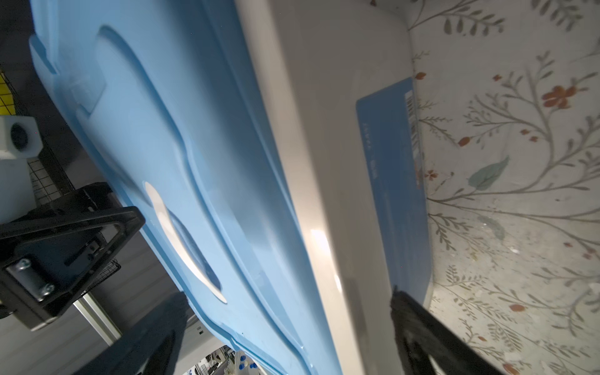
Subtracting the depth of pixel <447, 251> from that of pixel <162, 297> gives 463 mm.
Comparing how far pixel <528, 298> and pixel <245, 256> are from the camera, the farther is pixel <528, 298>.
The distance of pixel <447, 251> from pixel <228, 318> is about 225 mm.
The camera's distance to pixel <435, 111> comes out to 176 mm.
The camera's distance to pixel <228, 318> comes out to 196 mm.
The distance between the lens and pixel <152, 66> is 66 mm.
The distance separating pixel <528, 298> and pixel <245, 256> is roughly 246 mm.
